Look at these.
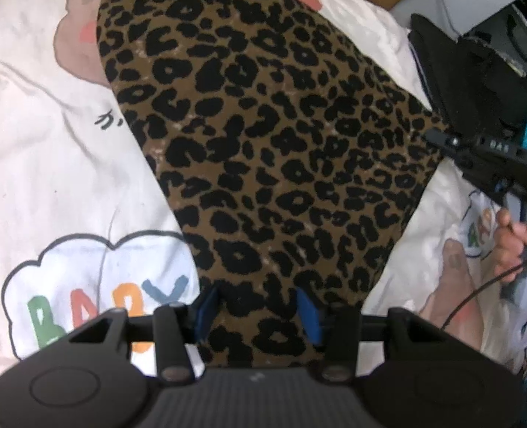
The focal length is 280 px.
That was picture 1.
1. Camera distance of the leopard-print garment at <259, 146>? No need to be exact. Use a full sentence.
Along the camera's viewing axis, the leopard-print garment at <259, 146> is 211 millimetres out.
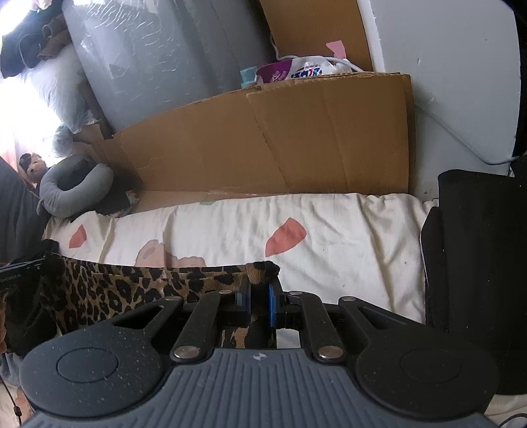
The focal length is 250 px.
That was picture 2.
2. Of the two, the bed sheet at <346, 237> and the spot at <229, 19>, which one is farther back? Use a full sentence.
Of the two, the bed sheet at <346, 237> and the spot at <229, 19>, the farther is the spot at <229, 19>.
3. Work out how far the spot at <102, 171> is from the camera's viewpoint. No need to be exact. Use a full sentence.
The range from the camera to the spot at <102, 171> is 632 millimetres.
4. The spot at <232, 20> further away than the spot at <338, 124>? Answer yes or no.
yes
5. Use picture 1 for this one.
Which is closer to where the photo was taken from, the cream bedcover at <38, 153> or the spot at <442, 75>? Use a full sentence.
Of the cream bedcover at <38, 153> and the spot at <442, 75>, the camera is closer to the cream bedcover at <38, 153>.
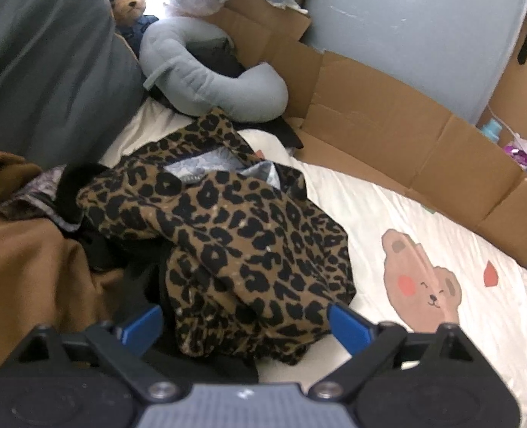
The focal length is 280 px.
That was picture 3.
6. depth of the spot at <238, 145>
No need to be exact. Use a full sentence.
From the viewpoint of this photo, the spot at <238, 145> is 429 millimetres away.
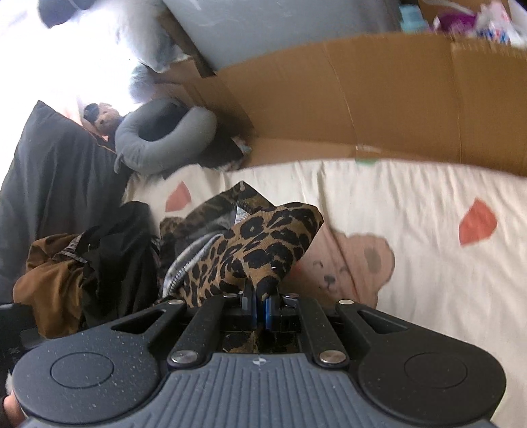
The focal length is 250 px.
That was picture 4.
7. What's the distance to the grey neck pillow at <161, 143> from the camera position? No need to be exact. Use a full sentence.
The estimated depth of the grey neck pillow at <161, 143> from the camera is 562 millimetres.
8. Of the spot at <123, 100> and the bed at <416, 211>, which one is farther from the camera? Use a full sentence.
Out of the bed at <416, 211> and the spot at <123, 100>, the one further from the camera is the spot at <123, 100>.
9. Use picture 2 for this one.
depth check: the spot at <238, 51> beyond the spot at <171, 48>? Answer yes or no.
yes
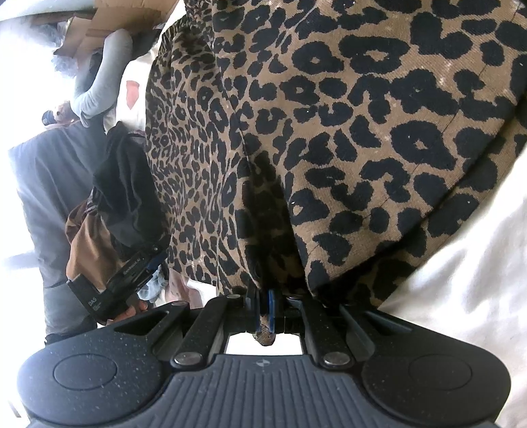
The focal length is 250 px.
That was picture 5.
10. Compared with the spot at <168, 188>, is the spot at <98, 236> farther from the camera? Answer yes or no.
yes
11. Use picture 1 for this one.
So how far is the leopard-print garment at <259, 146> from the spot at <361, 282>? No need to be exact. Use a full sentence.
In the real scene, the leopard-print garment at <259, 146> and the spot at <361, 282> are separated by 137 millimetres, point to point.
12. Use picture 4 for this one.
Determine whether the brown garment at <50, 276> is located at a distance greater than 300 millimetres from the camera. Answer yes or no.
yes
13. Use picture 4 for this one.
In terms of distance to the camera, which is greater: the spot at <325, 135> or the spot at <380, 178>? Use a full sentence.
In terms of distance to the camera, between the spot at <325, 135> and the spot at <380, 178> the larger belongs to the spot at <325, 135>.
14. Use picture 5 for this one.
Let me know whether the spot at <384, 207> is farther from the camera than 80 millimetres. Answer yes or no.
yes
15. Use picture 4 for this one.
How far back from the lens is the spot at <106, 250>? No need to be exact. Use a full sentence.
Along the camera's viewing axis, the spot at <106, 250> is 423 millimetres out.
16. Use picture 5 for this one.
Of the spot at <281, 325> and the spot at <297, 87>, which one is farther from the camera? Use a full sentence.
Of the spot at <297, 87> and the spot at <281, 325>, the more remote from the camera is the spot at <297, 87>.
